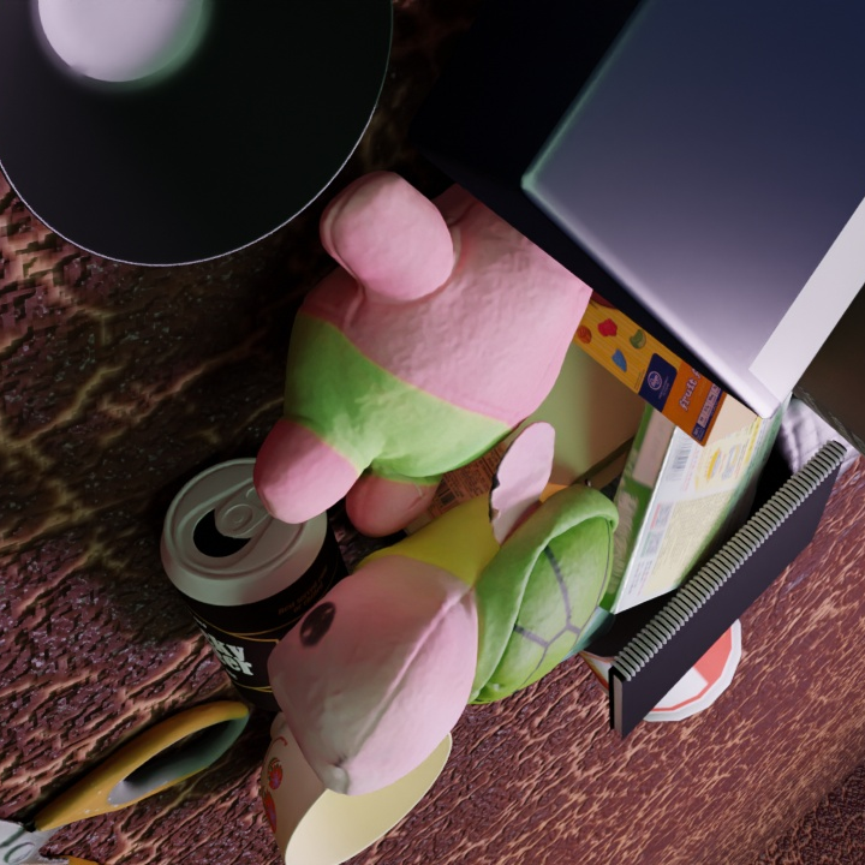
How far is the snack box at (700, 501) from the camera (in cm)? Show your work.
Edge pixels: (783, 404), (602, 607)
Actual size ~ 15.9 cm
Apparent size = sqrt((783 - 602)**2 + (607 - 404)**2) = 272 px
Focal length ~ 1100 px
Distance from the camera = focal length * actual size / apparent size = 1100 * 15.9 / 272 = 64.3 cm
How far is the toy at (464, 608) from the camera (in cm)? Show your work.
Edge pixels: (301, 752), (608, 497)
Actual size ~ 18.3 cm
Apparent size = sqrt((608 - 301)**2 + (752 - 497)**2) = 399 px
Distance from the camera = focal length * actual size / apparent size = 1100 * 18.3 / 399 = 50.5 cm
